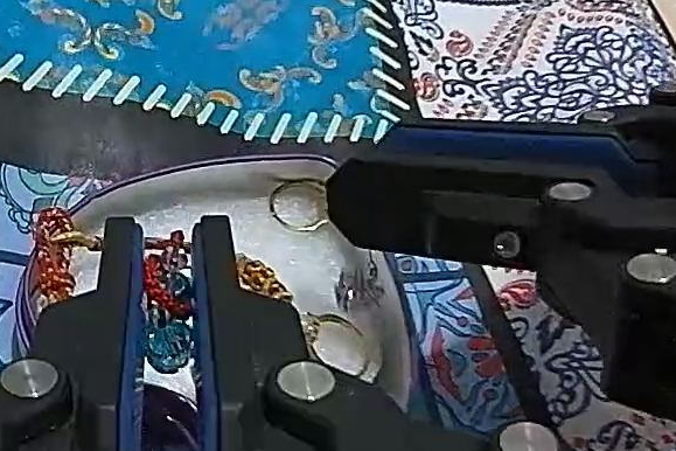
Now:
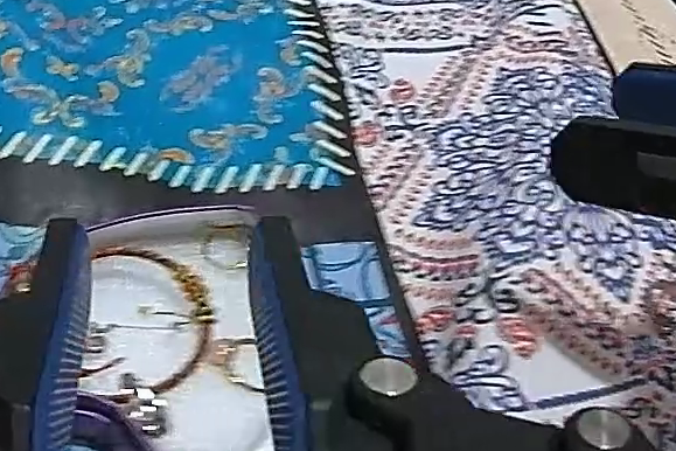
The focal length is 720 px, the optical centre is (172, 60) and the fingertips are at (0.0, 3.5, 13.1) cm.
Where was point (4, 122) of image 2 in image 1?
[27, 49]
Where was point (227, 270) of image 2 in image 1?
[299, 232]
